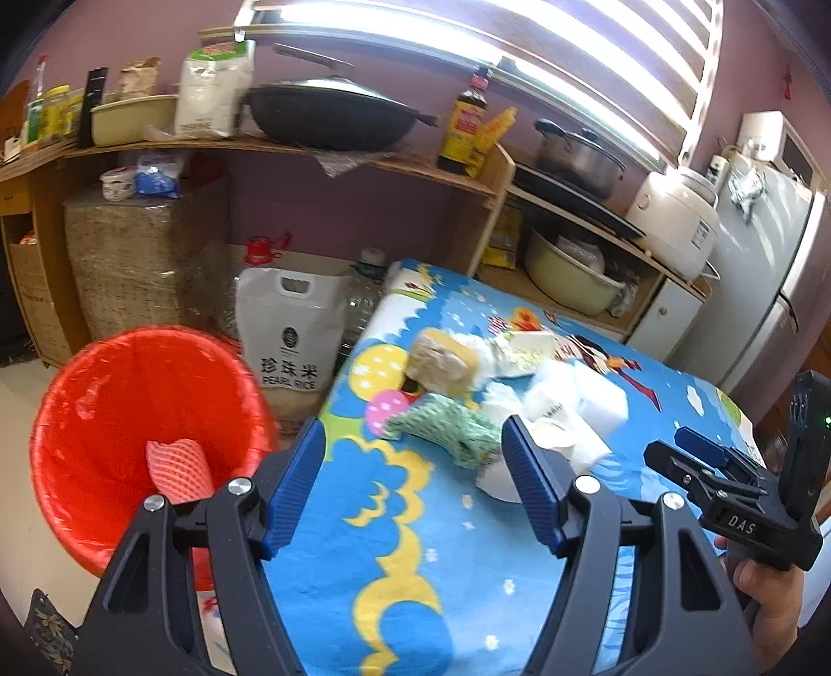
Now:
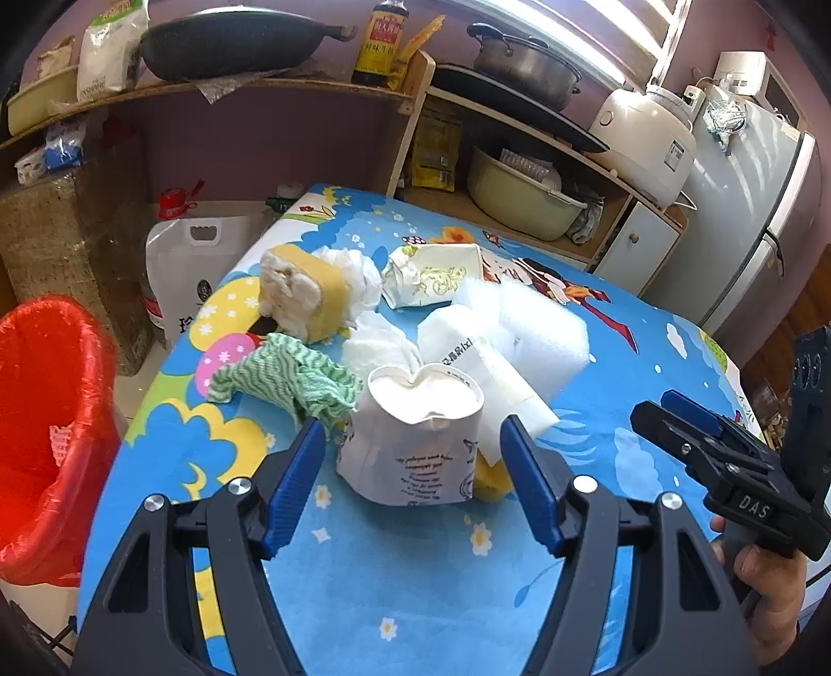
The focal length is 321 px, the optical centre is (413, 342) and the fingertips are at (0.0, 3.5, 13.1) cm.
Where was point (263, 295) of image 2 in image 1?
[412, 363]
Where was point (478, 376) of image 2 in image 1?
[567, 426]
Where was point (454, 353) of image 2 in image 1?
[550, 412]
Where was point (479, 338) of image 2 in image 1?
[565, 403]
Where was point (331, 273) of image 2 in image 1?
[469, 354]
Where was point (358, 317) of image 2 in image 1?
[487, 386]
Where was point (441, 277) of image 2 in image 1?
[527, 356]
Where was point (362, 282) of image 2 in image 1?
[484, 361]
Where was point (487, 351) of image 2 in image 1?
[569, 411]
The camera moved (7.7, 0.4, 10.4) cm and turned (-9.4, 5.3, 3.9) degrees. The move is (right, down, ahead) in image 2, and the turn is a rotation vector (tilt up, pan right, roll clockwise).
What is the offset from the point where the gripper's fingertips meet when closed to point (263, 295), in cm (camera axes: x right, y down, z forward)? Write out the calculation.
In image 1: (412, 363)
Lens distortion: too large to triangulate
Depth by eye ≈ 21.0 cm
Right of the camera ≈ -10.8 cm
Down from the camera ≈ -3.3 cm
Offset = (right, down, depth) − fingertips = (-10.8, -3.3, 21.0) − (0.0, 3.5, 13.1) = (-10.8, -6.8, 7.9) cm
Would the fingertips close on that exact spot? no
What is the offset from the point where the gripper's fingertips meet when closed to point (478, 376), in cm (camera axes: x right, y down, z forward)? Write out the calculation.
In image 1: (567, 426)
Lens distortion: too large to triangulate
Depth by eye ≈ 16.1 cm
Right of the camera = (x − centre x) × depth / focal length = (478 − 413) × 16.1 / 321 = 3.3 cm
Down from the camera = (y − centre y) × depth / focal length = (376 − 342) × 16.1 / 321 = 1.7 cm
Offset = (right, down, depth) − fingertips = (3.3, 1.7, 16.1) − (0.0, 3.5, 13.1) = (3.3, -1.8, 3.0) cm
Would the fingertips close on that exact spot? no
